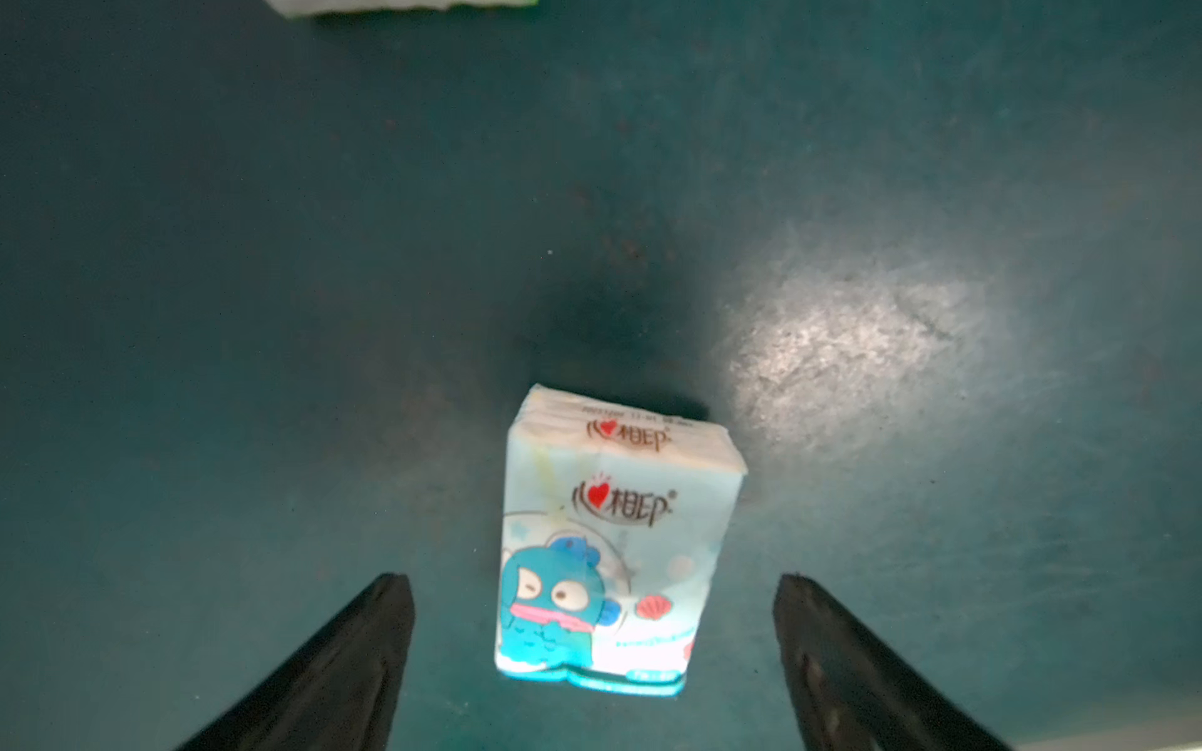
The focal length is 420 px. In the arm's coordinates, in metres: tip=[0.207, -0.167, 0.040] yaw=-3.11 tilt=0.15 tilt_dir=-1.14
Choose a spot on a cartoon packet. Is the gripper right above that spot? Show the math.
Cartoon packet: pixel (623, 480)
Going straight down, the gripper lands at: (598, 583)
Offset right in the picture ~ 0.006 m
Offset up in the picture ~ 0.027 m
Picture right, in the arm's axes = (cos(yaw), sin(yaw)) = (cos(-3.11), sin(-3.11)) = (-1.000, -0.032)
Picture up, in the arm's axes = (-sin(yaw), cos(yaw)) = (0.032, -1.000)
Move = offset right * picture right + offset up * picture up = 0.006 * (-1.000, -0.032) + 0.027 * (0.032, -1.000) = (-0.005, -0.027) m
Goal = tip + move = (0.207, -0.167) + (-0.005, -0.027) = (0.202, -0.194) m
Length of the move = sqrt((-0.005)**2 + (-0.027)**2) = 0.027 m
Lined up (within 0.02 m)? 0.027 >= 0.02, so no
